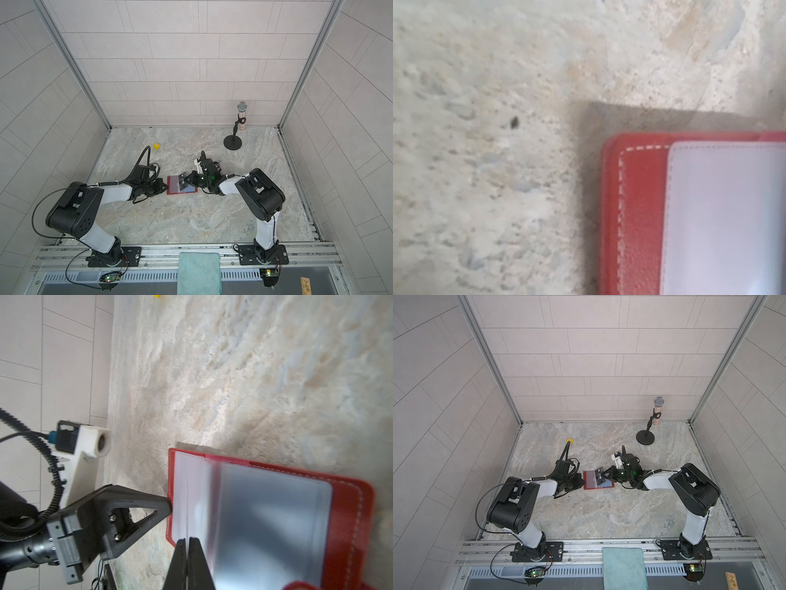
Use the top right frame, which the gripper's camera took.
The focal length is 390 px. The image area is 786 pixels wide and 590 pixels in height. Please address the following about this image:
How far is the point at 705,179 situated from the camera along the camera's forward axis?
0.342 feet

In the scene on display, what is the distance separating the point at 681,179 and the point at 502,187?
4.6 centimetres

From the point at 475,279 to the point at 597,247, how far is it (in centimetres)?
2.8

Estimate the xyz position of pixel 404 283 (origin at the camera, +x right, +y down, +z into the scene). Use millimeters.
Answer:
(-31, 22, 66)

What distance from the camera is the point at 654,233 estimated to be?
9.3cm

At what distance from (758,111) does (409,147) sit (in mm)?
104

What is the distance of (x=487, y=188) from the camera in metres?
0.07

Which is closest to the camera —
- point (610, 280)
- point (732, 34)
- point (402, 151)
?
point (402, 151)

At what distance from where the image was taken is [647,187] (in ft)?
0.30

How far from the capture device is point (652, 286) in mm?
93

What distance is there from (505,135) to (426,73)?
0.02 meters

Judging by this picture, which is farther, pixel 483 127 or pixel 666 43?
pixel 666 43

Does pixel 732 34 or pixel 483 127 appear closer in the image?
pixel 483 127

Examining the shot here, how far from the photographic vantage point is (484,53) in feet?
0.24

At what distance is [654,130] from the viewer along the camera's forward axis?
9.9cm

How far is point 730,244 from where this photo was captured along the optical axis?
11.0 centimetres

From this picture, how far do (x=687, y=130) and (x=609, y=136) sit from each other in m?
0.03

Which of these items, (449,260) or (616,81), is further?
(616,81)

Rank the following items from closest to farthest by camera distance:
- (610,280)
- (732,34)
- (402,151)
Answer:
(402,151)
(610,280)
(732,34)

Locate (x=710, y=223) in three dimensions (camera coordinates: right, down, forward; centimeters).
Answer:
(3.4, 2.0, 10.5)

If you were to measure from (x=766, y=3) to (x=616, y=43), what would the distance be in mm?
65

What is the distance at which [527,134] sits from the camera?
79 millimetres

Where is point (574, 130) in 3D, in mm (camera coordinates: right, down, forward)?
(-3, -3, 85)
